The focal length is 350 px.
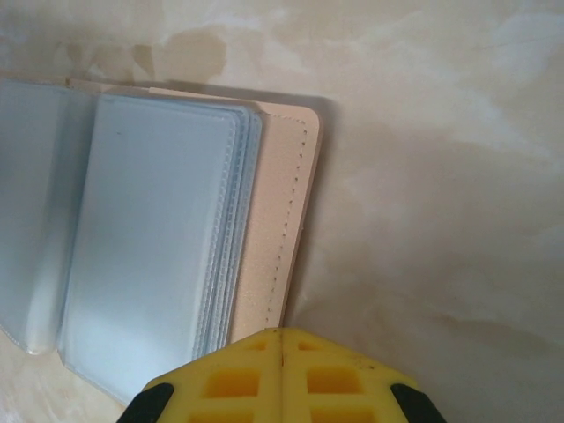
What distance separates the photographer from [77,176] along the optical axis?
4.71 inches

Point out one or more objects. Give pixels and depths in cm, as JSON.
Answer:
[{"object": "holder", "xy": [278, 202], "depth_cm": 9.0}, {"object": "table", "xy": [440, 176], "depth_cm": 7.8}]

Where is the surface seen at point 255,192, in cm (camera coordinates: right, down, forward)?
(-0.7, -0.6, 9.1)

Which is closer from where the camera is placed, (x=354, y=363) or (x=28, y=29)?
(x=354, y=363)

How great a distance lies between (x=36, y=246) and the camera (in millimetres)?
124

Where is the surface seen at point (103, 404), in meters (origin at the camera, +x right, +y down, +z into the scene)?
(-0.066, 0.070, 0.126)

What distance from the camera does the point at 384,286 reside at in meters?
0.08

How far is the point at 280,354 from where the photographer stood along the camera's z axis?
0.07 meters

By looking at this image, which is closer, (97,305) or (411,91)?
(411,91)

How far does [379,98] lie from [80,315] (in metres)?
0.12

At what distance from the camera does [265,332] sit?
86 mm

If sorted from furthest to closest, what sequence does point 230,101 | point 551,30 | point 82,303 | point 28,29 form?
point 28,29 → point 82,303 → point 230,101 → point 551,30

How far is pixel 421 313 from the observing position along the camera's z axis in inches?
3.16

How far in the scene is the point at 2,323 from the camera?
0.13 meters

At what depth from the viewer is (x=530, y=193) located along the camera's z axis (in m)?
0.07

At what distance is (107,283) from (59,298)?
3.0 cm

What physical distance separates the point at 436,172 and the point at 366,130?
1.9cm

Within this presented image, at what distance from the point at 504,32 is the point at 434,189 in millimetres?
36
